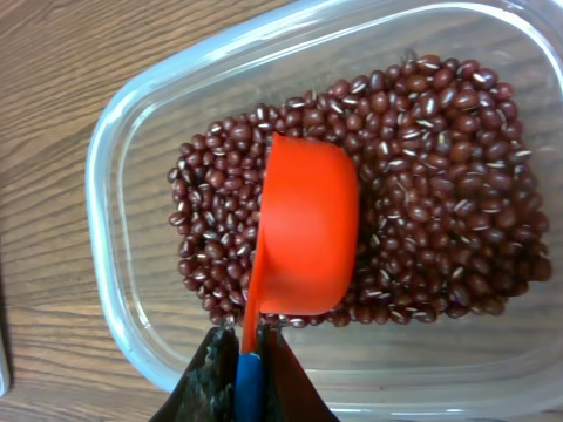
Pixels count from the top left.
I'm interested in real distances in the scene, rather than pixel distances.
Q1. Say how far pixel 551,24 is from pixel 507,277. No need to be exact. Reply in plain English.
A1. In the real scene, pixel 551,24 and pixel 507,277 are separated by 0.10 metres, point to point.

Q2. How far off is pixel 551,24 from whoever took this picture? No need to be exact. Reply in plain English.
A2. From the lens, pixel 551,24 is about 0.15 metres away.

Q3. Give the depth of pixel 32,389 relative to the camera. No need to be exact. Reply in plain English.
A3. Pixel 32,389 sits 0.26 metres from the camera.

Q4. So how far away from us is pixel 319,43 in this picture? No need to be exact. Reply in plain English.
A4. From where the picture was taken, pixel 319,43 is about 0.18 metres away.

Q5. How far apart, point to point, are pixel 500,152 and pixel 331,121? No need to be exact. Reply in plain English.
A5. The 3D distance between pixel 500,152 and pixel 331,121 comes to 0.06 metres.

Q6. What's the straight distance from pixel 319,43 over to pixel 32,389? No need to be exact. Reply in plain English.
A6. Pixel 319,43 and pixel 32,389 are 0.30 metres apart.

Q7. Estimate the distance between the camera and pixel 500,152. No need to be exact. Reply in plain English.
A7. The depth of pixel 500,152 is 0.12 metres.

Q8. Need depth of pixel 507,277 from the camera. No need to be exact. Reply in plain English.
A8. The range from the camera to pixel 507,277 is 0.12 metres.

